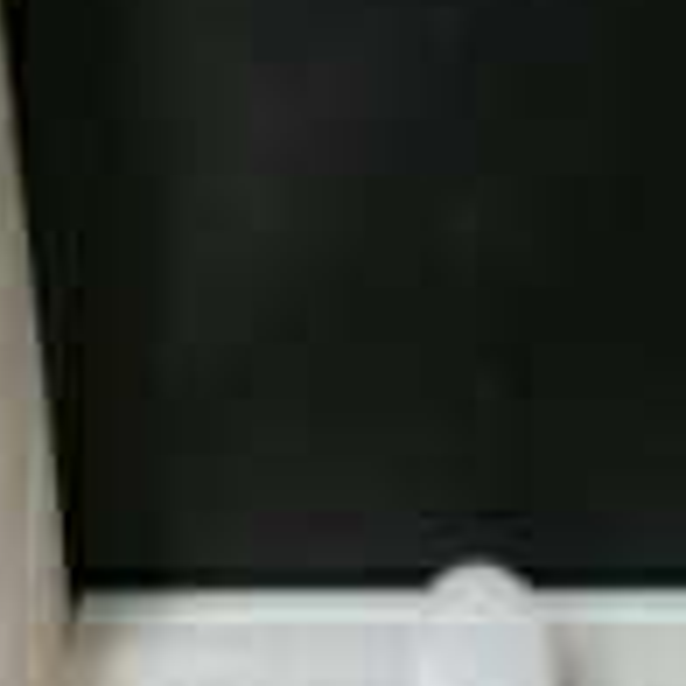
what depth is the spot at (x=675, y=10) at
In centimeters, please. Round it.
About 14 centimeters
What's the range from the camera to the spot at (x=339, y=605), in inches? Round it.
About 6 inches
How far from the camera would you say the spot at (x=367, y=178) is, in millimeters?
About 145 millimeters
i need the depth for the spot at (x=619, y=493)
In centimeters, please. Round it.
About 16 centimeters
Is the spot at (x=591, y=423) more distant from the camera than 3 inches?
Yes
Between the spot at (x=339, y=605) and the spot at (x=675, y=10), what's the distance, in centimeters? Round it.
About 7 centimeters
